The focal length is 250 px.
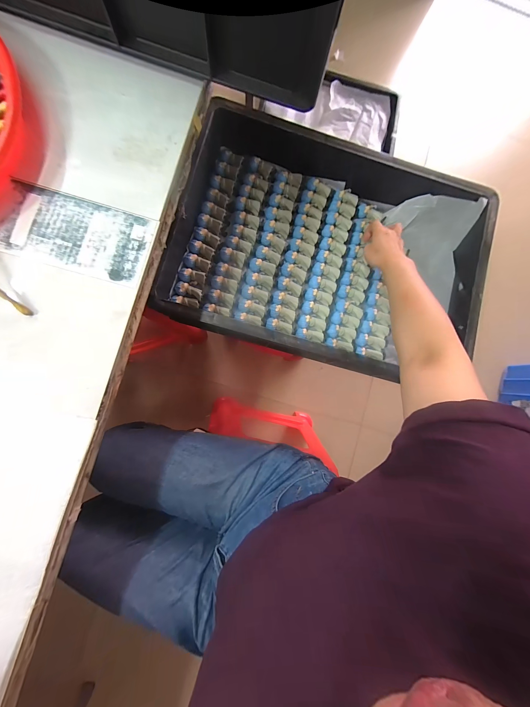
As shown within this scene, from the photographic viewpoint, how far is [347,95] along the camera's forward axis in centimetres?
110.2

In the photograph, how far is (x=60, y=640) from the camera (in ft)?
3.022

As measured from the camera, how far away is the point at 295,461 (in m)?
0.448

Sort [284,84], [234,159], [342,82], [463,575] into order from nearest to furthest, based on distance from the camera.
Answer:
[463,575], [284,84], [234,159], [342,82]

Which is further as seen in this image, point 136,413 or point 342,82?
point 342,82

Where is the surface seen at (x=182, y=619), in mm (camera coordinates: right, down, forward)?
(-124, 399, 371)

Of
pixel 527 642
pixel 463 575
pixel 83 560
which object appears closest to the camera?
pixel 527 642

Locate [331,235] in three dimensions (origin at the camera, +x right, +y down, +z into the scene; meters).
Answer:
(0.145, -0.257, 0.538)

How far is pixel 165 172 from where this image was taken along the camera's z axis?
0.919ft

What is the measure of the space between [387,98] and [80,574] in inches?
73.33

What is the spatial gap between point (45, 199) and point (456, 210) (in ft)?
2.365

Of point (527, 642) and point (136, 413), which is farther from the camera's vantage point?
point (136, 413)

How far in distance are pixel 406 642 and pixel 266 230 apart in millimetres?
575

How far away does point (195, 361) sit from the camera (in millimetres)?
1048

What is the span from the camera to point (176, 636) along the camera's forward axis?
36.9cm

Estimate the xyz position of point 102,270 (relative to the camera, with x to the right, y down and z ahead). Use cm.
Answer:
(-17.2, -8.8, 26.2)

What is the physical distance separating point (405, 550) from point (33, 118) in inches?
21.12

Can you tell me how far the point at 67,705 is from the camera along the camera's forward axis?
88.2cm

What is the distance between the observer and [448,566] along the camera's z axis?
147 mm

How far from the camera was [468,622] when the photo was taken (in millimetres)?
129

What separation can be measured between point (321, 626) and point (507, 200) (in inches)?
115.96

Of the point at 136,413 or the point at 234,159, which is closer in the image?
the point at 234,159

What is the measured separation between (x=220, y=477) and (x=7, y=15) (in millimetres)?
628
